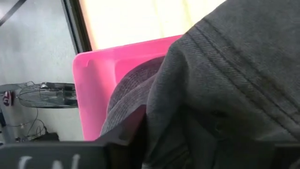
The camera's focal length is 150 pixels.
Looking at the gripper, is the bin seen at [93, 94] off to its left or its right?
That's left.

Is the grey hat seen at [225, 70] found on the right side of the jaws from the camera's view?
yes

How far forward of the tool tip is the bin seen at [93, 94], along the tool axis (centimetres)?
I'd say 9.9 centimetres.

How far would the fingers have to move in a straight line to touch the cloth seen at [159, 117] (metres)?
That's about 0.026 metres.

